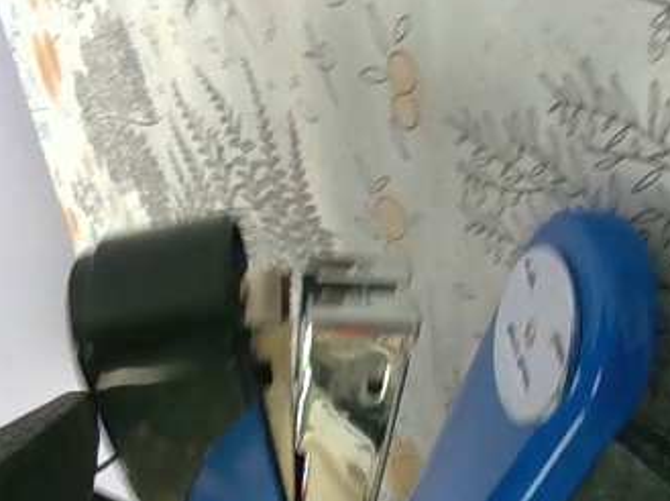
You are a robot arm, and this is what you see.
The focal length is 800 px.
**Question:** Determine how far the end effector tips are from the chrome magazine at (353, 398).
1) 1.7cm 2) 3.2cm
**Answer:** 1

